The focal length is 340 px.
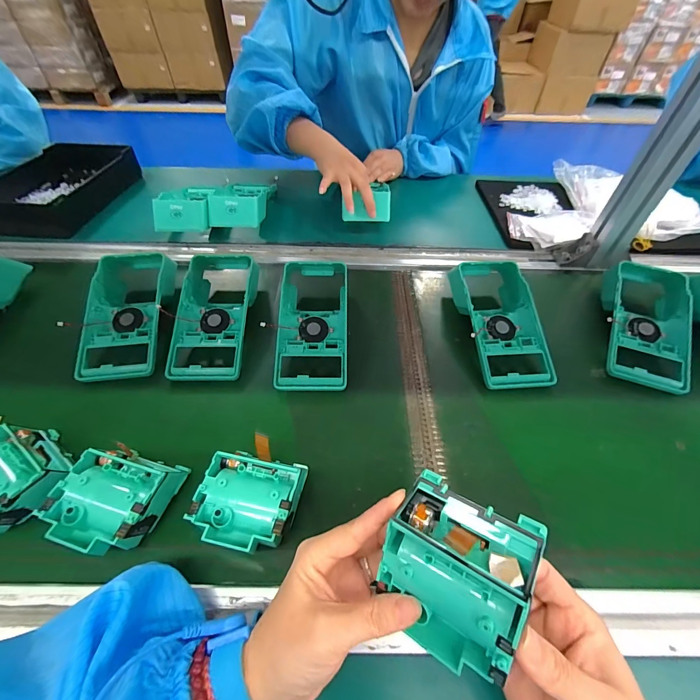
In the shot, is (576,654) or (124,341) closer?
(576,654)

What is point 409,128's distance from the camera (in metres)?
0.710

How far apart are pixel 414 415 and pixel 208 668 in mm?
245

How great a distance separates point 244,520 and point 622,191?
23.77 inches

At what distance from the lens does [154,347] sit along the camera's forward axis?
392mm

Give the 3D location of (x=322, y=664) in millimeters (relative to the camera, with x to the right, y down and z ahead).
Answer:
(-14, 161, 173)

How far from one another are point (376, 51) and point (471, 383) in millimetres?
639

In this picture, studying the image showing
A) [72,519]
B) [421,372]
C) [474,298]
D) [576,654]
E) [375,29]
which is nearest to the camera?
[576,654]

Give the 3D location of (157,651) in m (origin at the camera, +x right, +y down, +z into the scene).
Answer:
(-0.108, 0.169, 0.189)

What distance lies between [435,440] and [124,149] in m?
0.775

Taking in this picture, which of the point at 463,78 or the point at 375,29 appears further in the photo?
the point at 463,78

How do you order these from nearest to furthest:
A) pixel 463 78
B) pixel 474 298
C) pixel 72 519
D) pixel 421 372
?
pixel 72 519 < pixel 421 372 < pixel 474 298 < pixel 463 78

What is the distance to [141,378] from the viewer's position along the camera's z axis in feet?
1.251

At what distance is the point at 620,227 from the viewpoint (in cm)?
47.5

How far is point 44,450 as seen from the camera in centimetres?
30.8

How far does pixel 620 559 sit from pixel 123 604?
14.08 inches

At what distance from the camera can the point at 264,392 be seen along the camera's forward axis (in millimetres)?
379

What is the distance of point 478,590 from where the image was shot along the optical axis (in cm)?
16.6

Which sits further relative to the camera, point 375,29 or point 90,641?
point 375,29

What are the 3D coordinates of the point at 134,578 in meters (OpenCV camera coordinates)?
(-0.135, 0.142, 0.211)

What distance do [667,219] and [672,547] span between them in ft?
1.810

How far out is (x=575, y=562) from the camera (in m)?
0.271

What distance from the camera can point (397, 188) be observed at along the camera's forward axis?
72.8 centimetres
